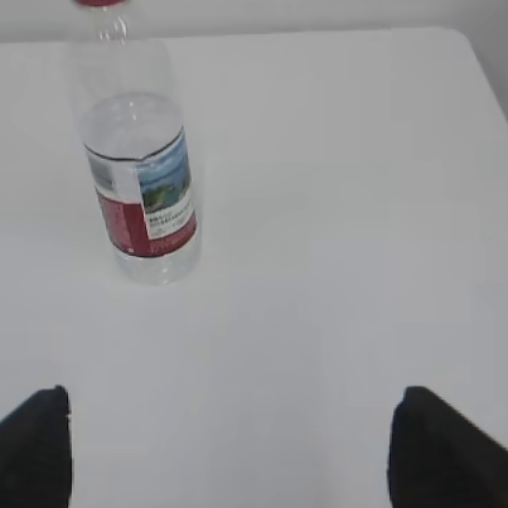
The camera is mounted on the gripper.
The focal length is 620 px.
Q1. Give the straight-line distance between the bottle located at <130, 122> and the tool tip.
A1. 245 millimeters, roughly.

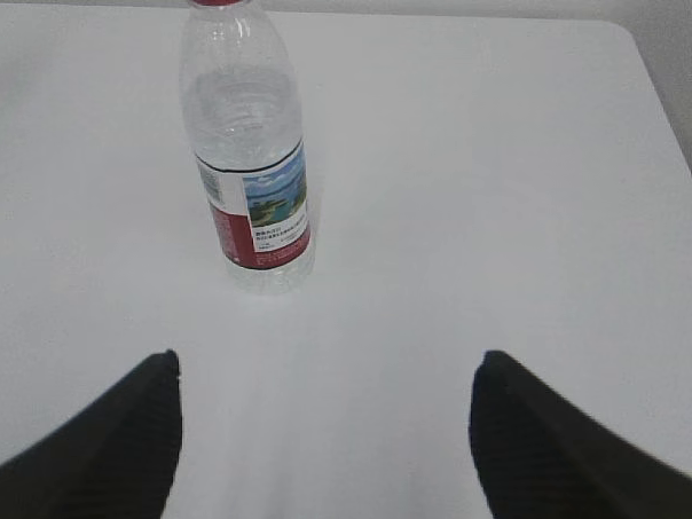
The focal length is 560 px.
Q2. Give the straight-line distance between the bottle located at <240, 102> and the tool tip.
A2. 189 millimeters, roughly.

